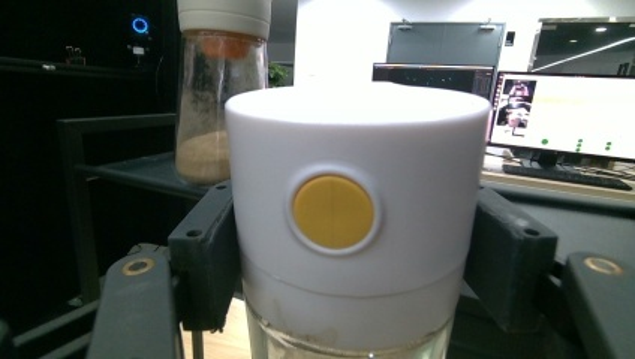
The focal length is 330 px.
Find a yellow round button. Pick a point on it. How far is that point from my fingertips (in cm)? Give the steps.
Where the fingertips would meet: at (343, 198), depth ≈ 11.2 cm
Yellow round button: at (334, 211), depth ≈ 5.9 cm
Forward = object depth - fingertip depth = 5.9 - 11.2 = -5.3 cm
Right of the fingertips ≈ -0.6 cm
Down from the fingertips ≈ -0.1 cm
Total distance = sqrt(forward^2 + right^2 + down^2) = sqrt((-5.3)^2 + (-0.6)^2 + (-0.1)^2) = 5.3 cm
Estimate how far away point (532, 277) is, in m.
0.070
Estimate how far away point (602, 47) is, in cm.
287.3
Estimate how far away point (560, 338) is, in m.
0.064
